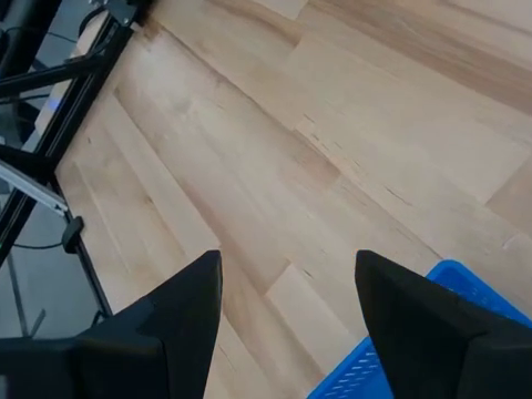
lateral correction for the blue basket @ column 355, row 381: right 2 in
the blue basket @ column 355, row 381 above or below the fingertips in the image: below
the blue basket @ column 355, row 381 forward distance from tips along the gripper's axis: 4 in
